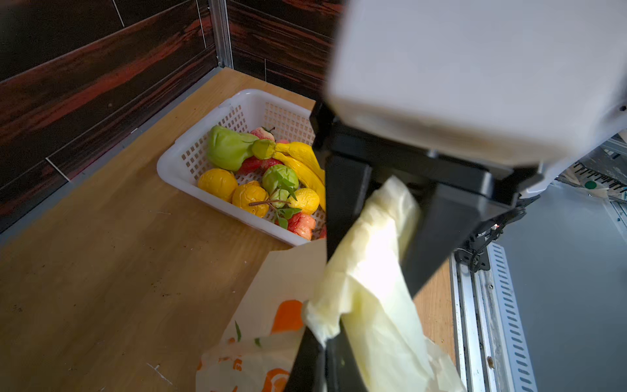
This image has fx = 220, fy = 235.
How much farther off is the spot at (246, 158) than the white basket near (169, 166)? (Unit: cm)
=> 9.0 cm
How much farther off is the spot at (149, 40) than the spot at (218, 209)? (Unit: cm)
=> 14.8 cm
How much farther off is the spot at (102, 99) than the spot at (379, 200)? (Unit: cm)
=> 31.3 cm
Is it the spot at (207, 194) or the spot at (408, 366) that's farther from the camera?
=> the spot at (207, 194)
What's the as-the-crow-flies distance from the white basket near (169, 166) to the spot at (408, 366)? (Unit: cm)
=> 36.8 cm
